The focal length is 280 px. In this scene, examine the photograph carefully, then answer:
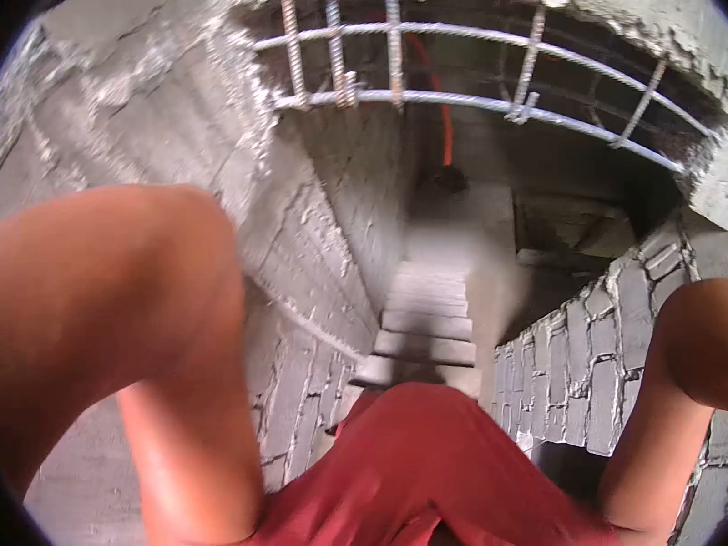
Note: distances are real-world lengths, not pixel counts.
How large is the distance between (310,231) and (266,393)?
16.58 inches

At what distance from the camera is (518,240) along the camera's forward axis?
3146 millimetres

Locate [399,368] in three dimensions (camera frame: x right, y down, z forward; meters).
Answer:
(0.213, 0.592, 1.651)

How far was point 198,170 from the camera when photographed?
261mm

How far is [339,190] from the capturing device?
91.1cm

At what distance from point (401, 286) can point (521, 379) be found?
1.27 m

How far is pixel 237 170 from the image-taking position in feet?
1.07

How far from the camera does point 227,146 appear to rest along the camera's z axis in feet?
0.97

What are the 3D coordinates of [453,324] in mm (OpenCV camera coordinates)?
(640, 372, 1909)

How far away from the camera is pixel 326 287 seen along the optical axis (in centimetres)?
79.2

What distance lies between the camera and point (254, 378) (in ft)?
1.87

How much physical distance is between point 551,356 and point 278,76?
1.71 metres

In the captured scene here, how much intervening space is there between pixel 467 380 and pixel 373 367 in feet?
1.94

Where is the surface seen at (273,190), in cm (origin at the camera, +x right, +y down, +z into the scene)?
(-16.0, -14.3, 45.7)

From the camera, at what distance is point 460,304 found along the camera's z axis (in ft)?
7.23

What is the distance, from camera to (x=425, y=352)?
169.7 cm
